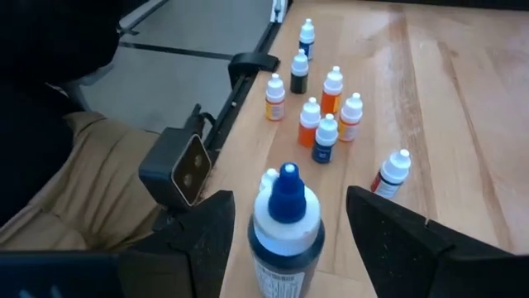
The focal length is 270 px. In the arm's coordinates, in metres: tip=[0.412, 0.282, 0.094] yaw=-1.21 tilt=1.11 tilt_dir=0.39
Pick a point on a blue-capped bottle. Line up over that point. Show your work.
Blue-capped bottle: pixel (286, 228)
Where the gripper would land: (291, 195)
Error right in the picture: about -0.003 m
Error up in the picture: about -0.014 m
Picture right, in the arm's axes = (cos(yaw), sin(yaw)) = (cos(-1.21), sin(-1.21)) = (0.353, -0.936)
Picture up, in the arm's axes = (-sin(yaw), cos(yaw)) = (0.936, 0.353)
Move = error right * picture right + error up * picture up = -0.003 * (0.353, -0.936) + (-0.014) * (0.936, 0.353) = (-0.014, -0.002) m
Goal = tip + move = (0.412, 0.282) + (-0.014, -0.002) = (0.398, 0.280) m
Distance to move = sqrt((-0.014)^2 + (-0.002)^2) = 0.014 m
Lined up to begin with (within 0.02 m)? 0.014 < 0.02, so yes
